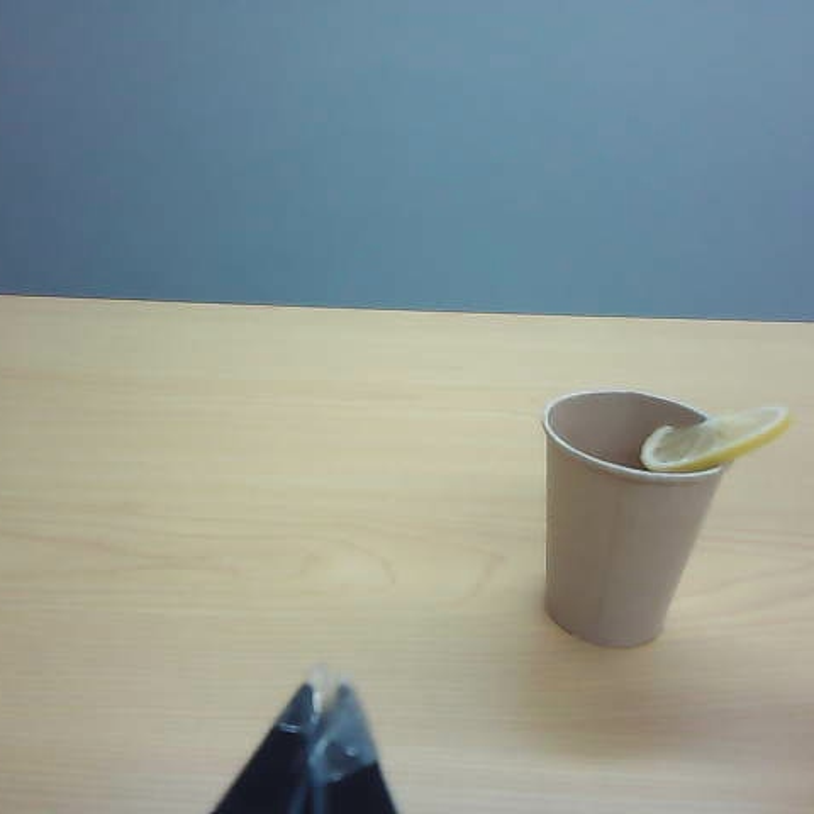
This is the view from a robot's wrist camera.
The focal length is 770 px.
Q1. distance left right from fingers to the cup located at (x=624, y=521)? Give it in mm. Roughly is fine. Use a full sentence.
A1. Taken left-right from the claw, the cup located at (x=624, y=521) is located 96 mm right.

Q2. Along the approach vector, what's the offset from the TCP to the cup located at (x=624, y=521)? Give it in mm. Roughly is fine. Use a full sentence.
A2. The axial distance from the jaws to the cup located at (x=624, y=521) is 175 mm.

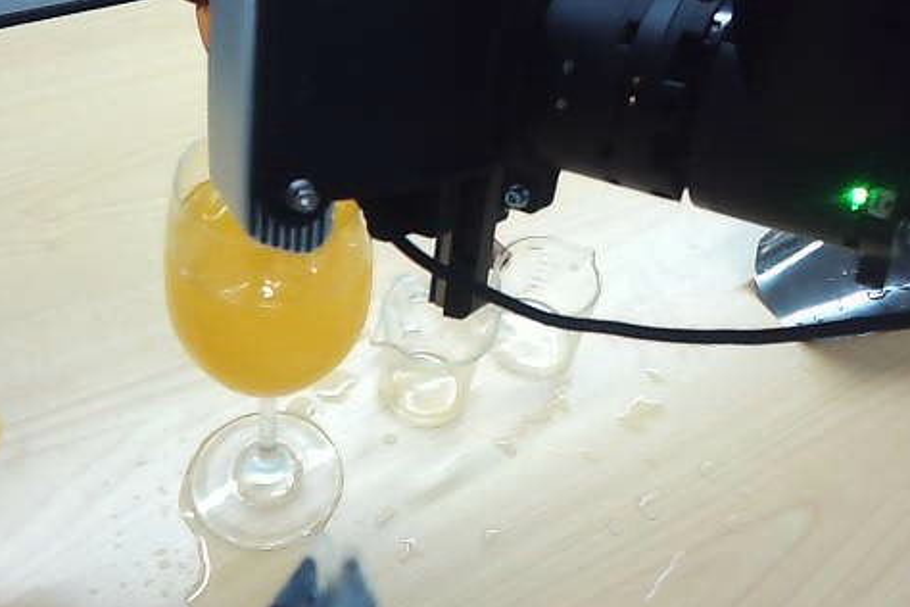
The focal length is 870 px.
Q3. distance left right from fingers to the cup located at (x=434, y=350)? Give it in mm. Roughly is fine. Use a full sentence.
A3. Taken left-right from the claw, the cup located at (x=434, y=350) is located 20 mm right.

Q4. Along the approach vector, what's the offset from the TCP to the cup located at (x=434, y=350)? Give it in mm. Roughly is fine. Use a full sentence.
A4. The axial distance from the jaws to the cup located at (x=434, y=350) is 344 mm.

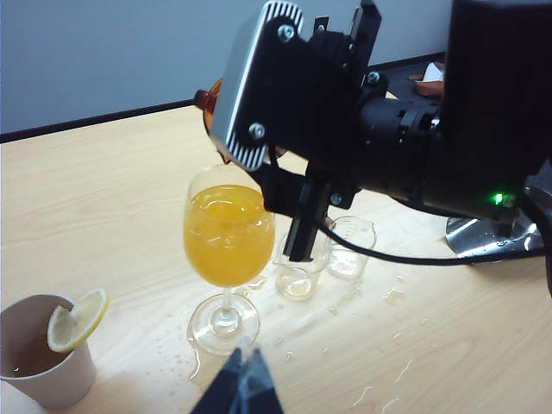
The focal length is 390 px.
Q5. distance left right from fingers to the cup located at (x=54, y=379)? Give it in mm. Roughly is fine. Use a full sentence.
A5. Taken left-right from the claw, the cup located at (x=54, y=379) is located 171 mm left.

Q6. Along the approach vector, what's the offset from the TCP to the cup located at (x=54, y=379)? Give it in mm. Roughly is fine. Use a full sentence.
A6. The axial distance from the jaws to the cup located at (x=54, y=379) is 138 mm.

